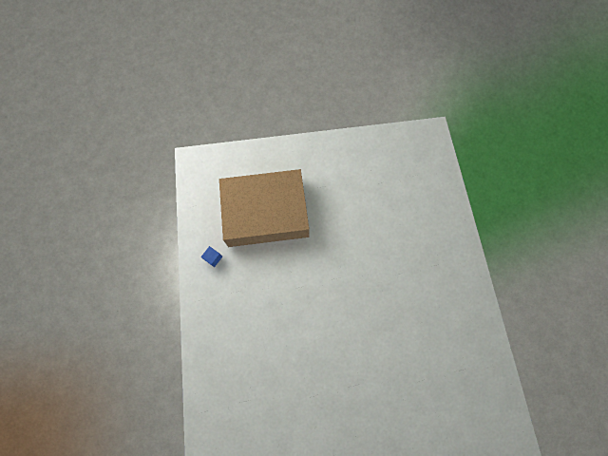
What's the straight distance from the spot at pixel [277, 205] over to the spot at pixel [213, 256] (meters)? 0.234
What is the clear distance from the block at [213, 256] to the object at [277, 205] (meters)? 0.031
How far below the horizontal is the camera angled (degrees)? 72
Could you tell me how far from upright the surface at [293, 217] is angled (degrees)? 90
